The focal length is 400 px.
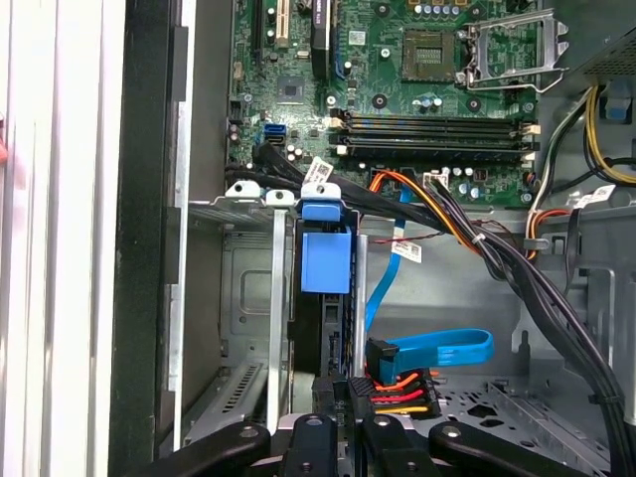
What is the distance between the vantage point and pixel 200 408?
0.753ft

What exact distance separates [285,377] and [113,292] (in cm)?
8.2

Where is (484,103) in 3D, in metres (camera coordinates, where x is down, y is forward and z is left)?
(-0.113, 0.315, -0.135)

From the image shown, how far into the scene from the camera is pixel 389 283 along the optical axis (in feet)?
0.862

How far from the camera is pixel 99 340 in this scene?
1.106ft

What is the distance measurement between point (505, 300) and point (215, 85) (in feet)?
0.933

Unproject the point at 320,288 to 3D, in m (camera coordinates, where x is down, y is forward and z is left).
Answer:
(0.020, 0.174, -0.002)

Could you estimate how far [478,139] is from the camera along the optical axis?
0.307 m

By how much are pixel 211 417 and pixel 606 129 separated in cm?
37.0

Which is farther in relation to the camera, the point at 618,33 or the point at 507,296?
the point at 507,296

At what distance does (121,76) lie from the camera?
0.524 feet

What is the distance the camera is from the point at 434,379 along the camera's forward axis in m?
0.331

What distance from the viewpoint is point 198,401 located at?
24.1 centimetres

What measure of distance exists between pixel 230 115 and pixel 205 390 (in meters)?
0.206

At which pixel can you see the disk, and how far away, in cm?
(326,263), 17.4 cm

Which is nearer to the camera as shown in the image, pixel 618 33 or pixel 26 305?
pixel 618 33

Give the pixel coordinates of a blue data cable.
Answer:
(437,347)

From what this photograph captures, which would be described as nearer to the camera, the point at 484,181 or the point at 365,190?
the point at 365,190

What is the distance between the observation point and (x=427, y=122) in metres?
0.308
